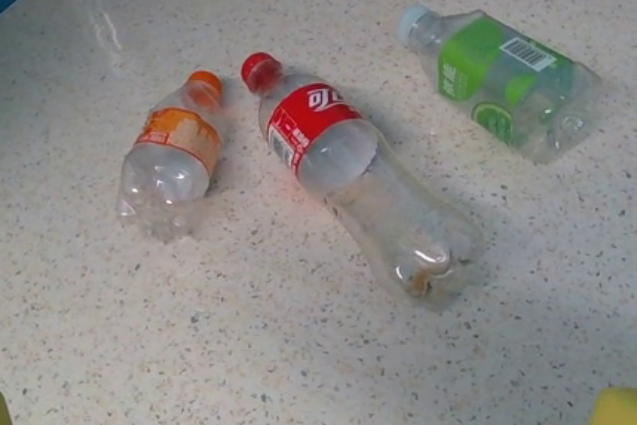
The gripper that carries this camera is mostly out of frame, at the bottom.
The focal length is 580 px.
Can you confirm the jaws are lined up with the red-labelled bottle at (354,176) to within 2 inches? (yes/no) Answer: no
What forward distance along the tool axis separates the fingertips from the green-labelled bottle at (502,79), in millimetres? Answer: 303
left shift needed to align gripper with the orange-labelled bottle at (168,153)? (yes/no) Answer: yes
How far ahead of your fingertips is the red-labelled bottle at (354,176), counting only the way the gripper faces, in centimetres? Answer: 27.0
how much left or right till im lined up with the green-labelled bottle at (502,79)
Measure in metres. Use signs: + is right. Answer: +0.135
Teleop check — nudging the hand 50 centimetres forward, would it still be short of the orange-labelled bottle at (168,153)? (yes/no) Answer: no
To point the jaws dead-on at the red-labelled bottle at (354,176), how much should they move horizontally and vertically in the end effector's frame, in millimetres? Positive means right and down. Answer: (+39, +75)
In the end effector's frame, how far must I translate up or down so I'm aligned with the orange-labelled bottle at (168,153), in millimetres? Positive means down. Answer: +70
